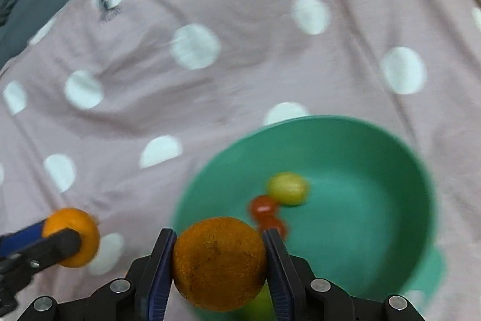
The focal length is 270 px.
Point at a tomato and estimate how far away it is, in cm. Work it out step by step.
Location: (263, 206)
Endpoints: (248, 211), (277, 202)
Size in pixels = sqrt((277 - 248)^2 + (211 - 202)^2) = 30 px
Actual size ≈ 3.1 cm
Depth = focal length * actual size / size in pixels = 270 * 3.1 / 30 = 27.9 cm
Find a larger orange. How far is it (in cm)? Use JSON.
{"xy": [68, 218], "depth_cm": 16.5}
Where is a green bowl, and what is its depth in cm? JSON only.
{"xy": [364, 226], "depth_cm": 21.8}
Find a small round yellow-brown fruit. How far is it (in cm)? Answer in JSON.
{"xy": [220, 257], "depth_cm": 9.6}
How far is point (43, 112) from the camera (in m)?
0.419
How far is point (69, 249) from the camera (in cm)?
14.8
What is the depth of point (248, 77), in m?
0.402
